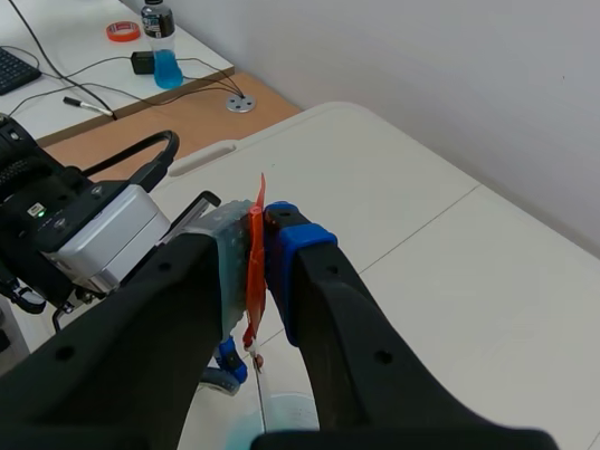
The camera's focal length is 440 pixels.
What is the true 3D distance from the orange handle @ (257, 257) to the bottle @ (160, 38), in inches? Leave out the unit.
40.5

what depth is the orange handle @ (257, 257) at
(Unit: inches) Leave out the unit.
4.8

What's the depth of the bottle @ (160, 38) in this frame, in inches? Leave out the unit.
39.2

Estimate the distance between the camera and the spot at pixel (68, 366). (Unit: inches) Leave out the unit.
2.4

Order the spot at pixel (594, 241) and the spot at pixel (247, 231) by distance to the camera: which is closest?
spot at pixel (247, 231)

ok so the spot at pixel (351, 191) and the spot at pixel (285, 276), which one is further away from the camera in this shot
spot at pixel (351, 191)

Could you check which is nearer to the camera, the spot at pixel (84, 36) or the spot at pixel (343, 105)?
spot at pixel (343, 105)

